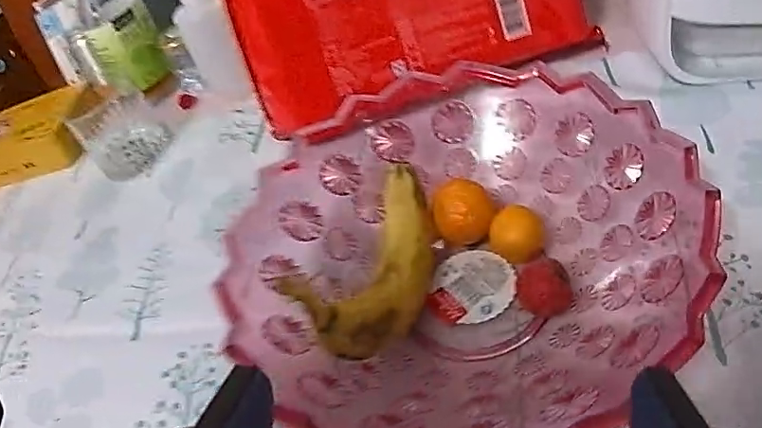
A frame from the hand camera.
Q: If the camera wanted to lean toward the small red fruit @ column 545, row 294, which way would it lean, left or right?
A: right
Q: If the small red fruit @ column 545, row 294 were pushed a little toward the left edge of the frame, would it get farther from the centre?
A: no
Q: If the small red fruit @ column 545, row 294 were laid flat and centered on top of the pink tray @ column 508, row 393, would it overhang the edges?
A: no
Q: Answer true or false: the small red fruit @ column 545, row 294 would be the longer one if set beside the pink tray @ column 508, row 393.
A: false
